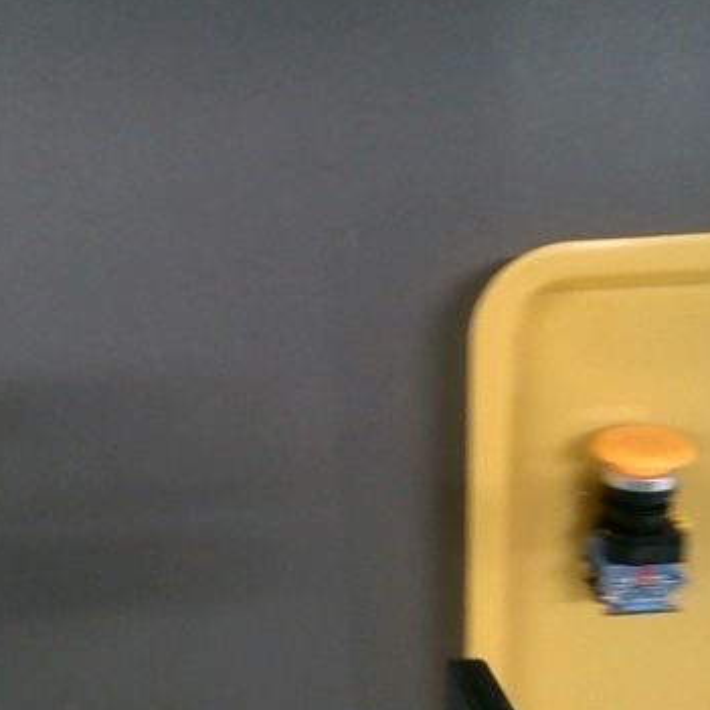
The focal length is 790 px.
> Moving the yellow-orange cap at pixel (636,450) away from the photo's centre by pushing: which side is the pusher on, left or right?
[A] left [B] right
[A]
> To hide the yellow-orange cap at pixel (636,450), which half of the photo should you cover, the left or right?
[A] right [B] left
[A]
